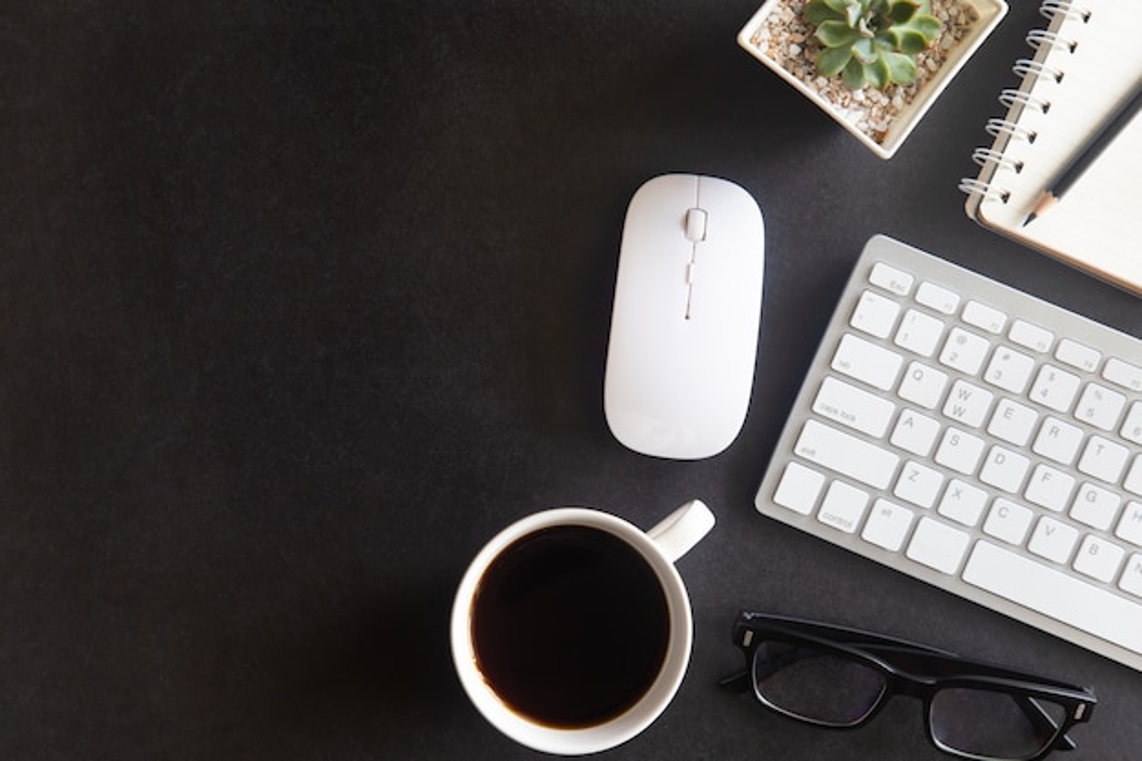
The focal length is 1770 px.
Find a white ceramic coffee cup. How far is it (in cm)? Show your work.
Pixel: (675, 643)
Edge pixels: (495, 725), (703, 504)
Apparent size = √((703 − 495)² + (725 − 504)²) = 303 px
Physical size ≈ 11.2 cm
Distance from the camera = focal length × physical size / apparent size = 1770 × 11.2 / 303 = 65.4 cm
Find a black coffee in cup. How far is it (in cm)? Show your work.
Pixel: (570, 626)
Edge pixels: (562, 727), (577, 526)
Apparent size = √((577 − 562)² + (727 − 526)²) = 202 px
Physical size ≈ 7.7 cm
Distance from the camera = focal length × physical size / apparent size = 1770 × 7.7 / 202 = 67.5 cm
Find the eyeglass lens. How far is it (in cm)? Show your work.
Pixel: (816, 683)
Edge pixels: (754, 667), (880, 699)
Apparent size = √((880 − 754)² + (699 − 667)²) = 130 px
Physical size ≈ 5.2 cm
Distance from the camera = focal length × physical size / apparent size = 1770 × 5.2 / 130 = 70.8 cm
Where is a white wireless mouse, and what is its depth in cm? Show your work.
Pixel: (685, 318)
Edge pixels: (670, 457), (699, 179)
Apparent size = √((699 − 670)² + (457 − 179)²) = 280 px
Physical size ≈ 10.7 cm
Distance from the camera = focal length × physical size / apparent size = 1770 × 10.7 / 280 = 67.6 cm
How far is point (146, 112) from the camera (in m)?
0.71
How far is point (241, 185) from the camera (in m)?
0.71
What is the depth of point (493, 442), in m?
0.71
